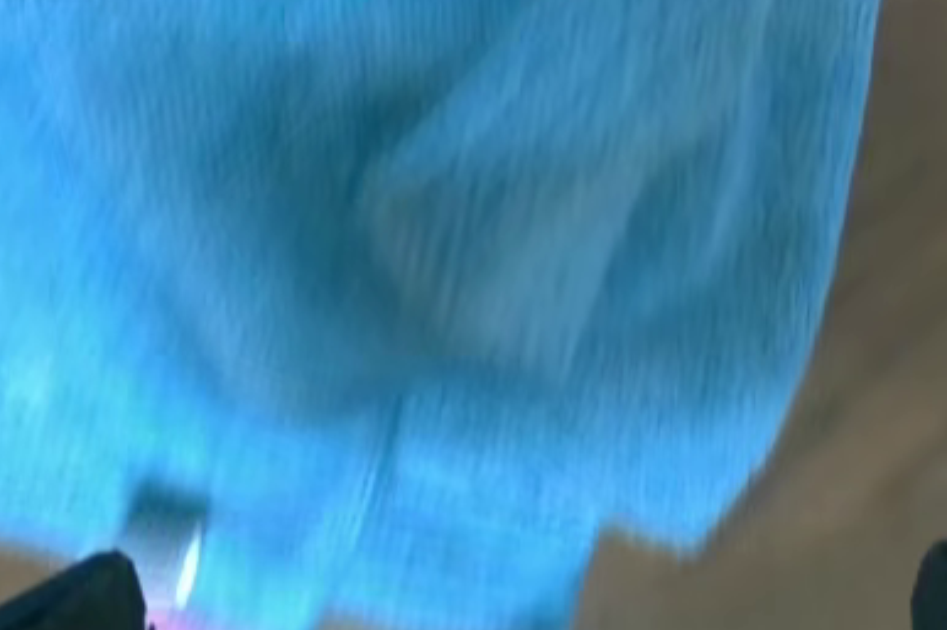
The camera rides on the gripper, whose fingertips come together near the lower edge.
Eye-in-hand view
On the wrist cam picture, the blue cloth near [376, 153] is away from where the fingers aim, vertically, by 4 cm up.
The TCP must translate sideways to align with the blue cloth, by 3 cm left.
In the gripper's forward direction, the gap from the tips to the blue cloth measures 9 cm.
